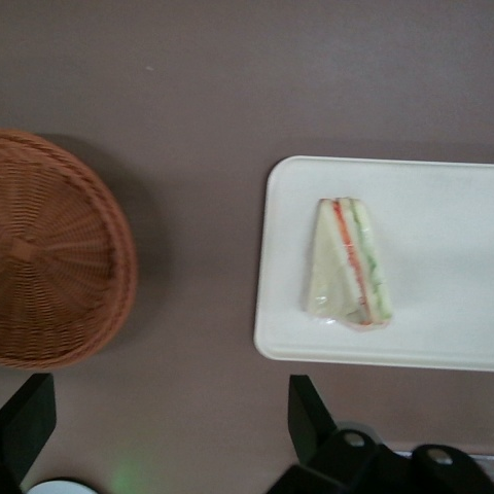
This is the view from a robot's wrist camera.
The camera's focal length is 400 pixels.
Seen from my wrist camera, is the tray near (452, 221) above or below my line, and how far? 37 millimetres up
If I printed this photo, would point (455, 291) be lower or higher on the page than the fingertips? higher
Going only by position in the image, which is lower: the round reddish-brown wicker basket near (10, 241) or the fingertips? the fingertips
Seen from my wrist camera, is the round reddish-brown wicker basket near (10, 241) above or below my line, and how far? 11 millimetres up
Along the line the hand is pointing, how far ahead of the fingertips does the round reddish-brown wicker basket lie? 336 millimetres
